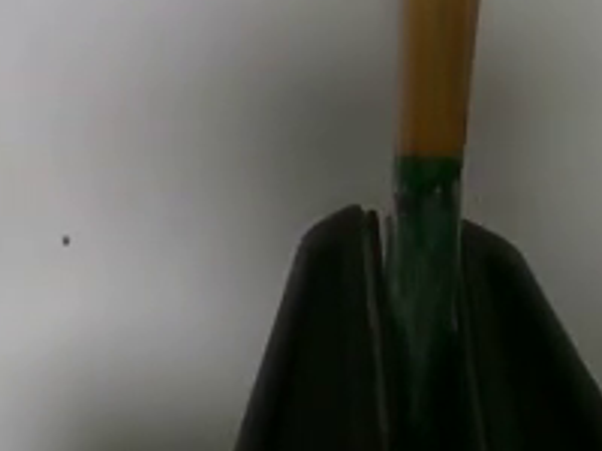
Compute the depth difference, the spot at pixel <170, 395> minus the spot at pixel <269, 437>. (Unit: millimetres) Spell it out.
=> Forty-seven millimetres
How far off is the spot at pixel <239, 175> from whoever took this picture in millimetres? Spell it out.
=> One hundred thirty-three millimetres
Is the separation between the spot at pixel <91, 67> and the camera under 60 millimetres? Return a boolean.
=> False
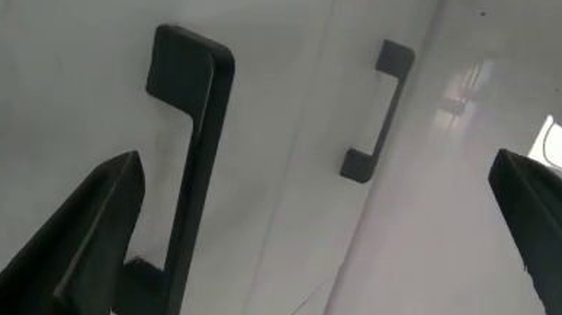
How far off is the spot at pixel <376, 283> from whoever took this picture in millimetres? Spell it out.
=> Five hundred twenty-six millimetres
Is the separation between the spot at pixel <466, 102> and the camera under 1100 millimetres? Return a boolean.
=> True
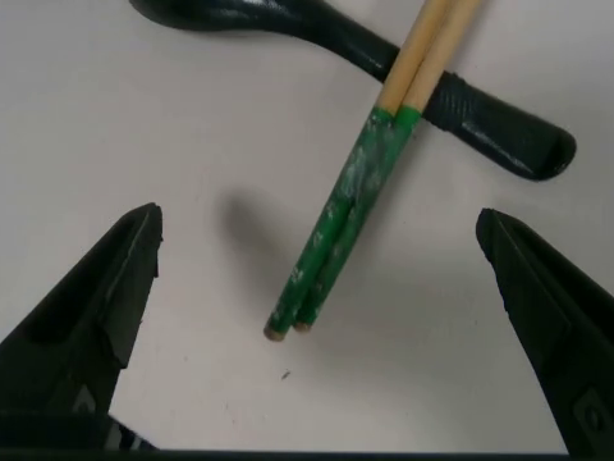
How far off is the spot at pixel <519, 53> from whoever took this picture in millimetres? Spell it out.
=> One hundred forty-six millimetres
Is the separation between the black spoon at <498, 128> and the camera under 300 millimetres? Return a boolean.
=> True
